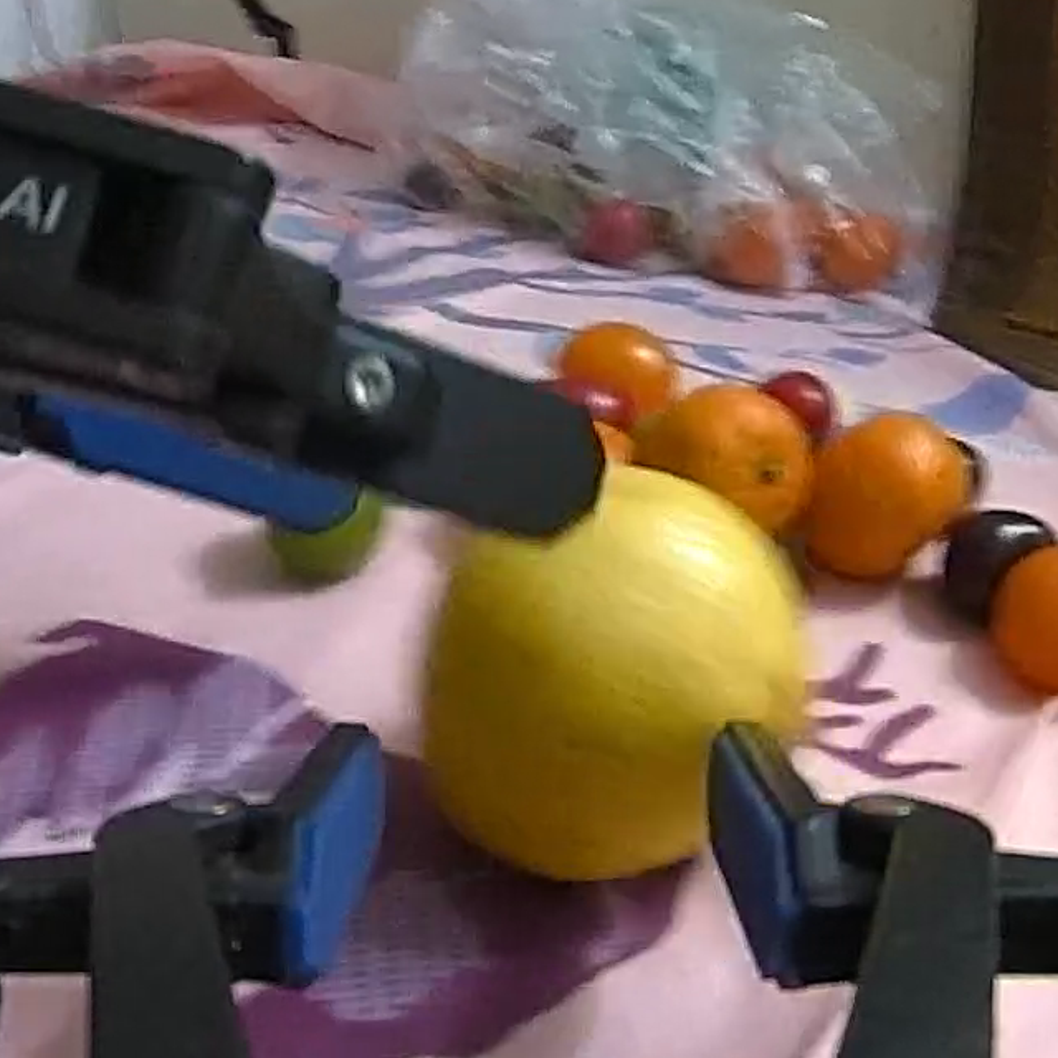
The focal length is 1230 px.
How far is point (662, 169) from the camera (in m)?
0.485
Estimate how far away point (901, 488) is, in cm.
26.3
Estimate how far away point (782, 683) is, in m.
0.164
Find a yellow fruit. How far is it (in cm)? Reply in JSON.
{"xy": [589, 665], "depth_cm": 16.3}
